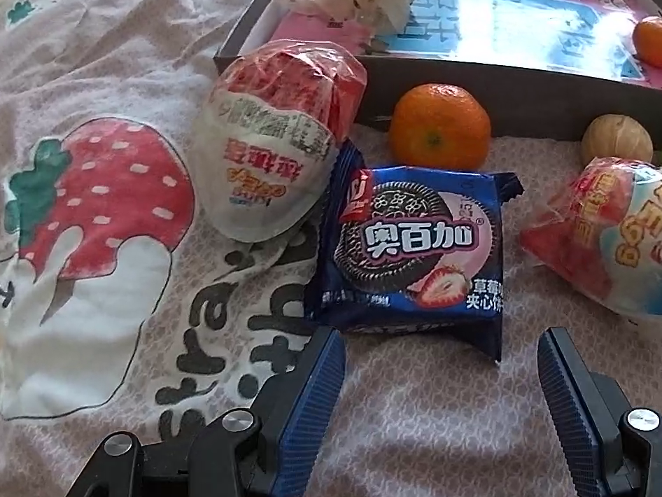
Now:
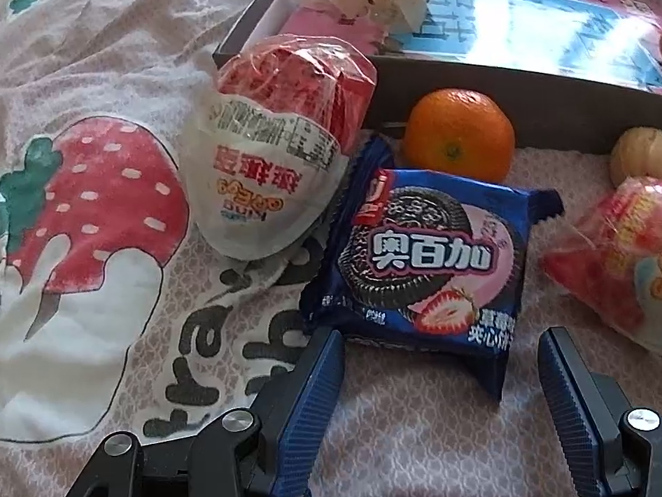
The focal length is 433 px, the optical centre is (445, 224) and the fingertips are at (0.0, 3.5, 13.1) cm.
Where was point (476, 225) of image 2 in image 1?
[454, 209]
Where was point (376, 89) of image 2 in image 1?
[366, 88]
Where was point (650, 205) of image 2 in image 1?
[612, 180]
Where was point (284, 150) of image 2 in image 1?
[288, 143]
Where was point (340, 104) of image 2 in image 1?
[336, 102]
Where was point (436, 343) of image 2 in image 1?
[436, 317]
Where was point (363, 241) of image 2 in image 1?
[356, 235]
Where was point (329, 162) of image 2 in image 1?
[326, 154]
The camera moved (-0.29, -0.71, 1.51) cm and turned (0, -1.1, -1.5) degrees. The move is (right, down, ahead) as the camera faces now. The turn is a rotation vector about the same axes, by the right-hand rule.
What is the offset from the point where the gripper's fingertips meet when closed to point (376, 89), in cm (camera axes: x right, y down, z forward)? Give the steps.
Match in image 1: (366, 88)
Lens distortion: small
Corrected for the turn = (366, 88) rotated by (0, 1.1, 1.5) degrees = (378, 87)
Shift in x = 378 − 376 = 2 px, too small to triangulate
Estimated depth ≈ 15.6 cm
Right of the camera ≈ -2.6 cm
Down from the camera ≈ -5.1 cm
Offset = (right, down, depth) − fingertips = (-2.6, -5.1, 15.6) − (0.0, 3.5, 13.1) = (-2.6, -8.6, 2.5) cm
Between the fingers? no
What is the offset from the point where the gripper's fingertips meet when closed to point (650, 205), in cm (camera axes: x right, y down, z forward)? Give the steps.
Match in image 1: (612, 180)
Lens distortion: too large to triangulate
Estimated depth ≈ 11.6 cm
Right of the camera ≈ 6.0 cm
Down from the camera ≈ -0.5 cm
Offset = (right, down, depth) − fingertips = (6.0, -0.5, 11.6) − (0.0, 3.5, 13.1) = (6.0, -4.0, -1.5) cm
Between the fingers? no
